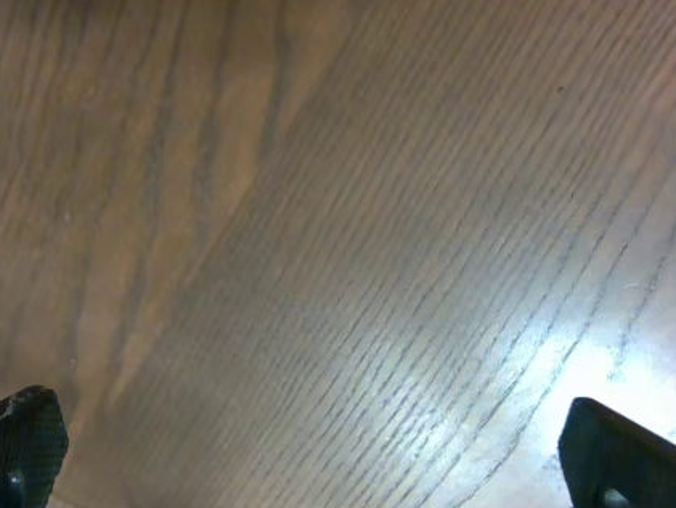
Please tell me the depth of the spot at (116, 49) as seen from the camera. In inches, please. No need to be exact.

8 inches or so.

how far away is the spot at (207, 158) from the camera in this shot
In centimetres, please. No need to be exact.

I'd say 21 centimetres.

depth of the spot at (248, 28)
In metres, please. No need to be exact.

The depth is 0.20 metres.

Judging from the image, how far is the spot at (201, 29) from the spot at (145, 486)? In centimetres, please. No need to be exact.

The distance is about 21 centimetres.

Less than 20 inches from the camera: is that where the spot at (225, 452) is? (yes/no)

yes

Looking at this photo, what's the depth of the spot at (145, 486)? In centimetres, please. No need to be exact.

About 25 centimetres from the camera.

